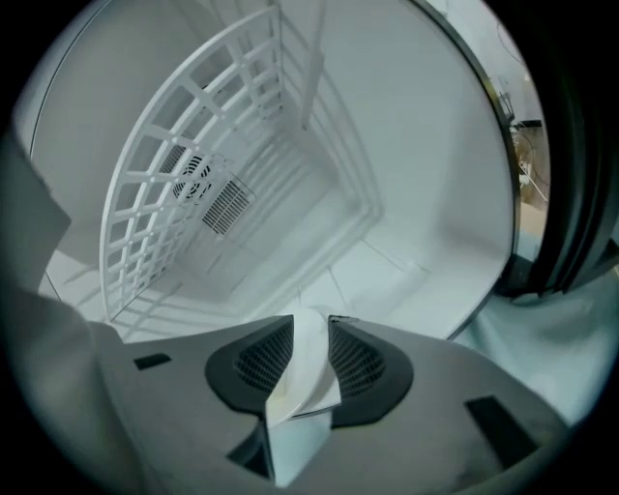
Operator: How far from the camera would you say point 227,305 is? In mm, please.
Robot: 268 millimetres
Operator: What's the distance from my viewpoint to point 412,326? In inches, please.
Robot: 3.2 inches
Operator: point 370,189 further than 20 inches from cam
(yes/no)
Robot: no
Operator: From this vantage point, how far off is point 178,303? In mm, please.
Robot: 196 millimetres
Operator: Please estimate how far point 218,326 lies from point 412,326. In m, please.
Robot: 0.301 metres
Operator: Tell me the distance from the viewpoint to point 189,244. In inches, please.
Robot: 8.9 inches
